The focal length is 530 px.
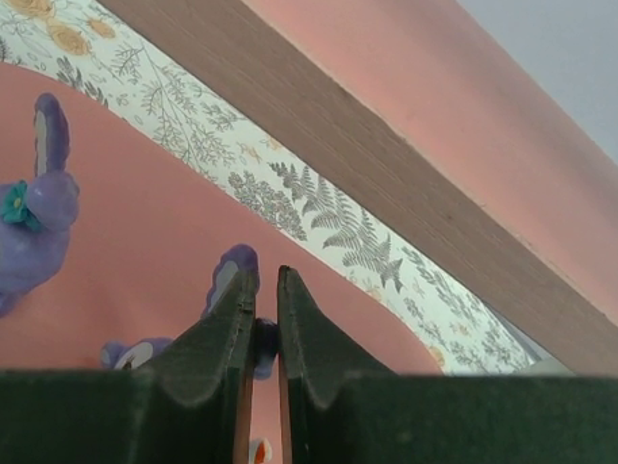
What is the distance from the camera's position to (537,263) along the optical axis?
0.331ft

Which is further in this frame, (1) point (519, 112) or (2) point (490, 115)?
(1) point (519, 112)

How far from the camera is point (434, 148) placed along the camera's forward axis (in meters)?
0.093

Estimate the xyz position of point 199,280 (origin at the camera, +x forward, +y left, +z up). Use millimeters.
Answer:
(270, 56, -25)

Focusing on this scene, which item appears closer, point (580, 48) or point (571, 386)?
point (571, 386)

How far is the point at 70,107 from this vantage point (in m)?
0.272

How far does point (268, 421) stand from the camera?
25.0 centimetres

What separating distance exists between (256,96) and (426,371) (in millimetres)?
315

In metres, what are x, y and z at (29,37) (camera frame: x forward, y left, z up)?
(0.321, 0.179, 0.124)

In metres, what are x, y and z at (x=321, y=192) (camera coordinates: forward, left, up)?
(0.464, -0.010, 0.034)

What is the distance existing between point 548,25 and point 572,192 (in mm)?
412

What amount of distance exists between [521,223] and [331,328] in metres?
0.041

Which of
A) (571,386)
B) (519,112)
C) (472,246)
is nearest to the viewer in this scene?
(571,386)

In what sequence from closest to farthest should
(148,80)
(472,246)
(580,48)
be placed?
(472,246)
(148,80)
(580,48)

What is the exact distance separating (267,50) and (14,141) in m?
0.205

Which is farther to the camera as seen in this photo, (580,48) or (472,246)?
(580,48)

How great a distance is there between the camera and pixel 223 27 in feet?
0.249

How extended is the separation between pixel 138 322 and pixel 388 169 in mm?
173

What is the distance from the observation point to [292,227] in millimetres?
404

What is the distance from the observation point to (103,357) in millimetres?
206

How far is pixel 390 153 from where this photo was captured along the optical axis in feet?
0.287

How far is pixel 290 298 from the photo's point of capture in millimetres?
115

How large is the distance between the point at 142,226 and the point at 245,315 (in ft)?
0.574
